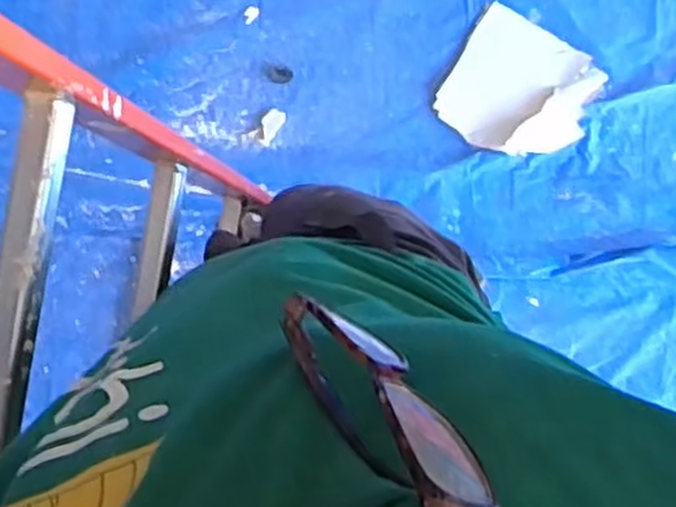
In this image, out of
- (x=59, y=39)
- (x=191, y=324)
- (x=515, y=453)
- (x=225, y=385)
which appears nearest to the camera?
(x=515, y=453)

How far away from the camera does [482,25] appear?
242.0 cm

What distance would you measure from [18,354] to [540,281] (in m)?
2.003

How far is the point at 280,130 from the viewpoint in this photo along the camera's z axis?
2.333 metres

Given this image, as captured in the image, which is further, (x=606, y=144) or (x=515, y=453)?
(x=606, y=144)

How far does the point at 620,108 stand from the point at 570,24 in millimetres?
286

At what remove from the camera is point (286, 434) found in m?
0.292

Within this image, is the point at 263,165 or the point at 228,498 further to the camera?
the point at 263,165

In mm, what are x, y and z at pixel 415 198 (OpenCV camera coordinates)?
(213, -155, 2368)

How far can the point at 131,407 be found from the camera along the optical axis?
0.349 meters

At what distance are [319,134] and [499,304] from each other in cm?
68.6

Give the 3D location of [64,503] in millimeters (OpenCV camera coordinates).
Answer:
(-98, 89, 291)

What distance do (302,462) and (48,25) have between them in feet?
7.349

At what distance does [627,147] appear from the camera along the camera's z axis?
2.440m

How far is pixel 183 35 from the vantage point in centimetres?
233.3

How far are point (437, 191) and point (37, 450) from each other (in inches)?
81.96

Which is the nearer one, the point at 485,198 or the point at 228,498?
the point at 228,498

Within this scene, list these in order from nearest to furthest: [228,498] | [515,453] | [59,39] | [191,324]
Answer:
[228,498]
[515,453]
[191,324]
[59,39]

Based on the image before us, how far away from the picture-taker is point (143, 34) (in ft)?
7.562

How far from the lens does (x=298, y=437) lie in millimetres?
289

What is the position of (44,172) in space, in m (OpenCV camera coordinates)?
(-0.203, -0.056, 0.561)

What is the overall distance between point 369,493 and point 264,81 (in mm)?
2187

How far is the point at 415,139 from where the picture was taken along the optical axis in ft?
7.809
